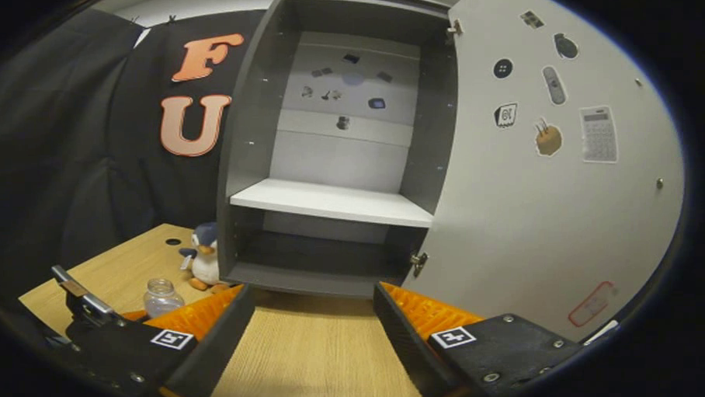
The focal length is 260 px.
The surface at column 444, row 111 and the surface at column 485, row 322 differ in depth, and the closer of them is the surface at column 485, row 322.
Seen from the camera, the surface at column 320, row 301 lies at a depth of 55cm.
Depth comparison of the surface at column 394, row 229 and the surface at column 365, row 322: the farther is the surface at column 394, row 229.
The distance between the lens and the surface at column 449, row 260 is 37cm.
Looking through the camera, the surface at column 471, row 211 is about 34cm away.
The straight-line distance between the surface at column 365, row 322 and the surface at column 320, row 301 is 13cm.
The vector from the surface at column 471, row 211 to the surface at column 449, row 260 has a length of 10cm.
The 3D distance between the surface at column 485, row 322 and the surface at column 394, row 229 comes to 66cm.
